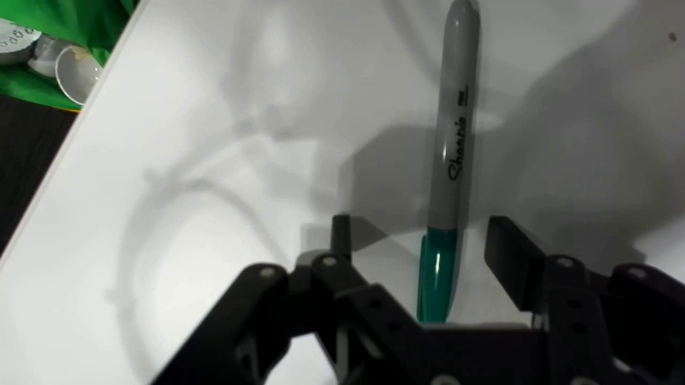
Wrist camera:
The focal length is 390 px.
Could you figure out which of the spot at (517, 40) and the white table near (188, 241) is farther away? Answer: the white table near (188, 241)
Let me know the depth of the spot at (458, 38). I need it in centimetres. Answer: 14.5 cm
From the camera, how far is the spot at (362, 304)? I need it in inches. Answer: 3.7 in
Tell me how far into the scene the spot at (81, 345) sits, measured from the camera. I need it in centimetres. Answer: 19.0 cm
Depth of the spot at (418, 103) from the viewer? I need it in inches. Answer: 6.1 in
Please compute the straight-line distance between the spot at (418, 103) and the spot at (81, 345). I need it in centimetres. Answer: 19.3 cm
